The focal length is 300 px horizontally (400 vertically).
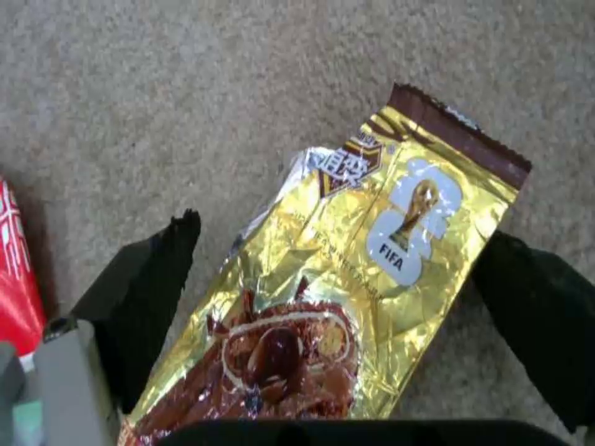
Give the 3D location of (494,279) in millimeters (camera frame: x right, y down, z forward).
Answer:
(67, 14, 103)

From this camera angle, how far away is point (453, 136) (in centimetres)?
11.8

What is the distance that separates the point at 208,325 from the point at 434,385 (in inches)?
3.61

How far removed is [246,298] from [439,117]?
93 mm

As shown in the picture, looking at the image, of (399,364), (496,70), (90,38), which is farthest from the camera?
(90,38)

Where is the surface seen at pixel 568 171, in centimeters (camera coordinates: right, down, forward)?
(11.0, -1.6, 12.3)

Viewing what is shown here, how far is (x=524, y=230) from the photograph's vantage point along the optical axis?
12.3cm

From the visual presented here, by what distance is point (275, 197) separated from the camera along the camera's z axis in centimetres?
13.1

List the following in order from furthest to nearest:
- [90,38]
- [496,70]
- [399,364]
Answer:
[90,38], [496,70], [399,364]

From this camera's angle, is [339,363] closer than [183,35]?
Yes

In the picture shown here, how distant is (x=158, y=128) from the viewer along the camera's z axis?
0.149 metres

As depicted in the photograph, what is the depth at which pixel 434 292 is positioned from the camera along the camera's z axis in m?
0.106

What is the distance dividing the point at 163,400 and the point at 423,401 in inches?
4.00

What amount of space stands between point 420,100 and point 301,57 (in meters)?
0.056

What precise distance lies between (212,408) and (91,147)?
11.6 cm

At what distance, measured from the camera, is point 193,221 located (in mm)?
123

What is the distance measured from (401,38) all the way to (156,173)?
124 millimetres

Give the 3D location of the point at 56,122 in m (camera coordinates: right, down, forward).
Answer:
(-0.126, -0.040, 0.158)

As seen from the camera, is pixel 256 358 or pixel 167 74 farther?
pixel 167 74

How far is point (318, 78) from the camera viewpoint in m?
0.141

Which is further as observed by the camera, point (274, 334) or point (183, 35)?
point (183, 35)

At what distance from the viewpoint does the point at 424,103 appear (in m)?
0.122

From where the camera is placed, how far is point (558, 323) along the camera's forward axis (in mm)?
78
